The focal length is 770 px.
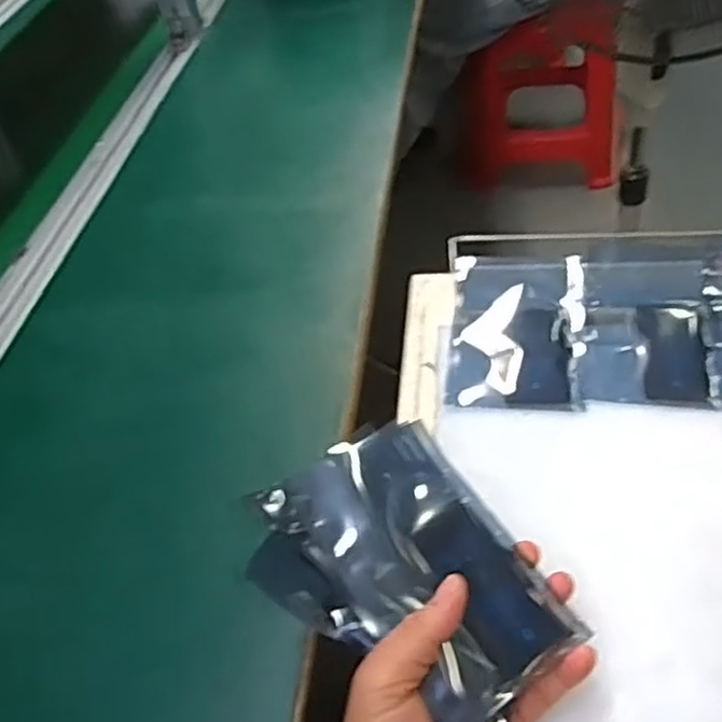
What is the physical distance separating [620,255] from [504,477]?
22.5 centimetres

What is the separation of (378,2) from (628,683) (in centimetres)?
99.5

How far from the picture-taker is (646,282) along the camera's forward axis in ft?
1.935

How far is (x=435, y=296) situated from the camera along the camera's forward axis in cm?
65.1

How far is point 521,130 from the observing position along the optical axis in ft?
6.456

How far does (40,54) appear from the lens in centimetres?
119.6

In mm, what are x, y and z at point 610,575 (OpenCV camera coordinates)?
(141, 121, 423)

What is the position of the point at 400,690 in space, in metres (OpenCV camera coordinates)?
(0.018, 0.138, 0.321)

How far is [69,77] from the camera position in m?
1.243

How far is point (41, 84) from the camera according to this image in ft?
3.962

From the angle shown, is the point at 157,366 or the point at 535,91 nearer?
the point at 157,366

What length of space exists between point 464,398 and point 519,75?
4.905 feet

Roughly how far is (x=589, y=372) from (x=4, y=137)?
0.996 m

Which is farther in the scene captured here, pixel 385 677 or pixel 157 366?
pixel 157 366

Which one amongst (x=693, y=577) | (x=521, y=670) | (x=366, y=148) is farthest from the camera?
(x=366, y=148)

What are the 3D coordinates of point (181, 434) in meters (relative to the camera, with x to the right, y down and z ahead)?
(-0.124, 0.052, 0.546)

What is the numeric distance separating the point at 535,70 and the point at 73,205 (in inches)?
50.44

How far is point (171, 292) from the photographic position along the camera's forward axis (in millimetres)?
660

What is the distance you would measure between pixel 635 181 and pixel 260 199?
69.8 cm

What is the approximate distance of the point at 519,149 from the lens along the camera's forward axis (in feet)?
6.310

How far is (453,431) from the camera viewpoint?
50.7 centimetres

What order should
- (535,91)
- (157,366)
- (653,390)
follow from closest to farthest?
(653,390) → (157,366) → (535,91)

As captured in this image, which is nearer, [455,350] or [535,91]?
[455,350]
